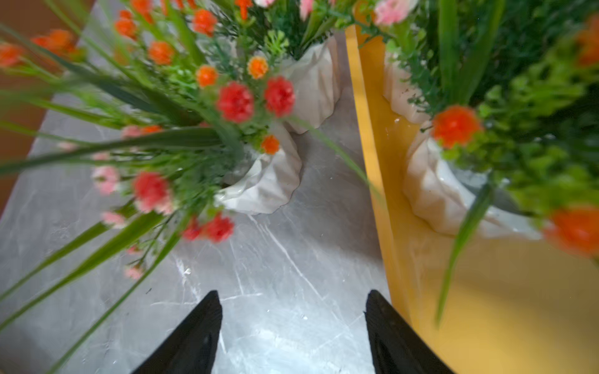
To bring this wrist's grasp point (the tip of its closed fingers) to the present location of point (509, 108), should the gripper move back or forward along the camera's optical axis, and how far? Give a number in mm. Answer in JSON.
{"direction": "back", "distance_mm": 37}

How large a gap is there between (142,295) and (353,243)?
0.248m

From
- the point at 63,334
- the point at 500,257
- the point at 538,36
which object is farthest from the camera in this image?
the point at 63,334

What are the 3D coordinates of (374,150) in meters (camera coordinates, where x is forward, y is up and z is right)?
(0.133, 0.019, 0.052)

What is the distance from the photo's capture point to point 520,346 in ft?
0.483

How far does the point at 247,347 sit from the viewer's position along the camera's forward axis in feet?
0.654

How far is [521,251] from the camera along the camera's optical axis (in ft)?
0.518

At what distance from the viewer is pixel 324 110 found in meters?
0.215

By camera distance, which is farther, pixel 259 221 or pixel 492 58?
pixel 259 221

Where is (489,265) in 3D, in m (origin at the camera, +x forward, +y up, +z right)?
(0.161, -0.060, 0.151)

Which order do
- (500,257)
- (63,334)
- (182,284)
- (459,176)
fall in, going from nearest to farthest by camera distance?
(459,176) < (500,257) < (182,284) < (63,334)

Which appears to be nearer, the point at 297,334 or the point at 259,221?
the point at 297,334

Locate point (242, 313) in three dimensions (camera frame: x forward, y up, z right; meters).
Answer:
(0.208, -0.121, -0.050)

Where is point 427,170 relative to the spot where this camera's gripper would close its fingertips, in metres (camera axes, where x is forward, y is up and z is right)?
(0.028, 0.058, 0.079)

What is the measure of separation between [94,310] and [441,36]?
15.82 inches

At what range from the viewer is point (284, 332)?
19.3 cm

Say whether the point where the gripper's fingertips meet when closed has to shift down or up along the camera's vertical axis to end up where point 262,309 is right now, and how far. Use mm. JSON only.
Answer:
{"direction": "down", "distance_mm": 63}

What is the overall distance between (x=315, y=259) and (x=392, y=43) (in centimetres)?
17.0

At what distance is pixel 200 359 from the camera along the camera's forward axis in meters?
0.078

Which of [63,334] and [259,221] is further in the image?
[63,334]

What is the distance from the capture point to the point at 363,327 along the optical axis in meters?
0.176

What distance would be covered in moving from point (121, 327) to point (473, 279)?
35.9cm

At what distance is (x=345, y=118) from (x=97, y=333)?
37.2cm

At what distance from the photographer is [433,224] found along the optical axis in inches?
6.60

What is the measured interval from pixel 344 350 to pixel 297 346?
0.042 m

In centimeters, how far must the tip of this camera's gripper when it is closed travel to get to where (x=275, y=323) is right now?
12.6

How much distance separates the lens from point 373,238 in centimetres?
18.9
